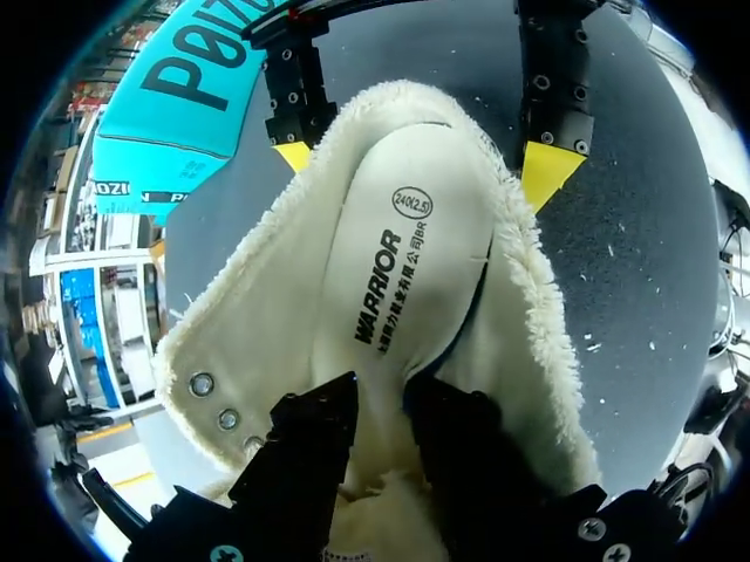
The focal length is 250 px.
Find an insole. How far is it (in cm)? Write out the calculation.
Position in the image: (407, 258)
Edges: (327, 267), (468, 305)
Size in pixels = √((468 − 327)² + (305 − 267)²) = 146 px
Real size ≈ 5.6 cm
Depth = focal length × real size / size in pixels = 250 × 5.6 / 146 = 9.6 cm
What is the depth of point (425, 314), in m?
0.094
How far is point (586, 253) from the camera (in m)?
0.080
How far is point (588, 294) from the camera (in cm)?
8.1
